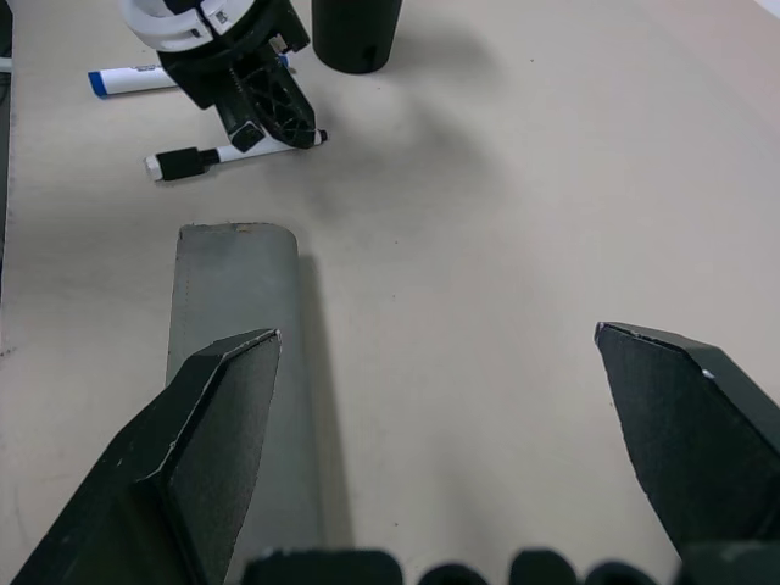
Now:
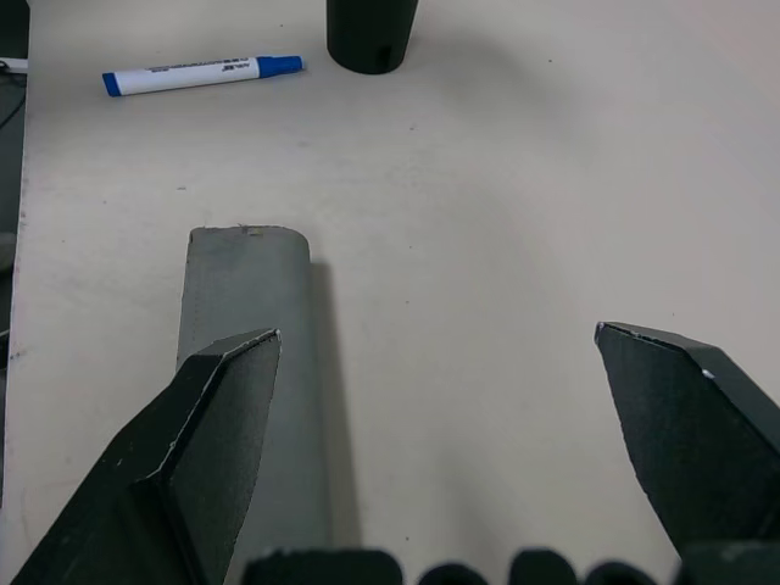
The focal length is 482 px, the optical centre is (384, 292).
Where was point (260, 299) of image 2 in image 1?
[249, 294]
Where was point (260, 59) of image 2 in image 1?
hidden
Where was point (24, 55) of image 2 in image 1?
[8, 54]
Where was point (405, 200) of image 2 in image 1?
[391, 197]
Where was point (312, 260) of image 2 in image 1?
[300, 255]
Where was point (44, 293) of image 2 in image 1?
[33, 290]
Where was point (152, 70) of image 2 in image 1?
[139, 68]
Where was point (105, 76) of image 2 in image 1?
[91, 74]
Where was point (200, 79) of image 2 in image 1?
hidden
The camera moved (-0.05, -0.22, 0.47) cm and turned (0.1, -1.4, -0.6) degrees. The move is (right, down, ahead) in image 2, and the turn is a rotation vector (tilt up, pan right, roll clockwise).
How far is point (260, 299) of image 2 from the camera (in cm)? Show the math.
Match in image 1: (249, 294)
Lens distortion: small
With the camera's turn undone = (249, 294) rotated by (-0.1, 1.4, 0.6) degrees = (262, 293)
Parallax in y = 293 - 299 = -6 px, too small to triangulate
Depth ≈ 19.9 cm
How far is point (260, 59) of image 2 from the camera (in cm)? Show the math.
Match in image 1: hidden, so can't triangulate
Depth ≈ 30.9 cm
